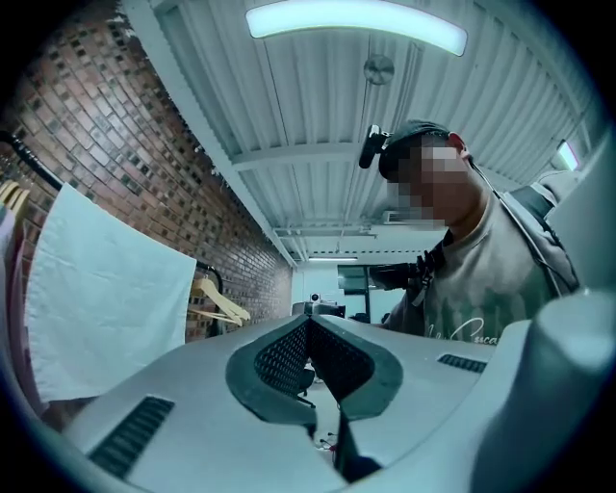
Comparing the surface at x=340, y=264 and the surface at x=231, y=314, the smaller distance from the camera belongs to the surface at x=231, y=314.
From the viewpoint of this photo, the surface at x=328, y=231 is 287.4 centimetres away.
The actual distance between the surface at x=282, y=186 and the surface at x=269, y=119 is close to 93.1 centimetres.
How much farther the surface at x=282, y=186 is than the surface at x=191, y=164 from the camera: 116.3 centimetres.
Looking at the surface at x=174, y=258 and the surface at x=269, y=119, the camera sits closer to the surface at x=174, y=258.
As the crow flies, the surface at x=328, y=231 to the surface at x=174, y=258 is 264.0 centimetres.
